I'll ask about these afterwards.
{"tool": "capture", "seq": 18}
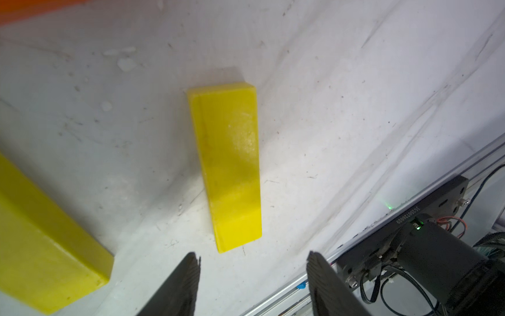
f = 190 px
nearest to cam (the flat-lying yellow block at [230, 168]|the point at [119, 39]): the point at [119, 39]
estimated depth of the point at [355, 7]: 100 mm
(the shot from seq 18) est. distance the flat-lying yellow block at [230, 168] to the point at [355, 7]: 103 mm
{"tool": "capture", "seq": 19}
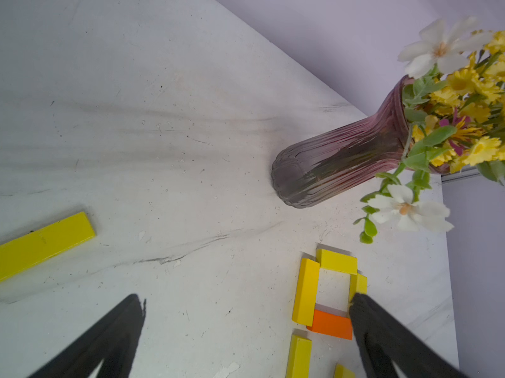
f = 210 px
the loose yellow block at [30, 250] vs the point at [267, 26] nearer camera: the loose yellow block at [30, 250]
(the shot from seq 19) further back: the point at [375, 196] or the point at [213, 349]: the point at [213, 349]
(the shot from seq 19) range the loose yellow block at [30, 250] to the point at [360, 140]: 366 mm
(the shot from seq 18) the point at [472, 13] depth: 133 mm
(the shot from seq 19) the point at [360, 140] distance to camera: 253 mm
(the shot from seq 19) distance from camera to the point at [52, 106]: 250 mm
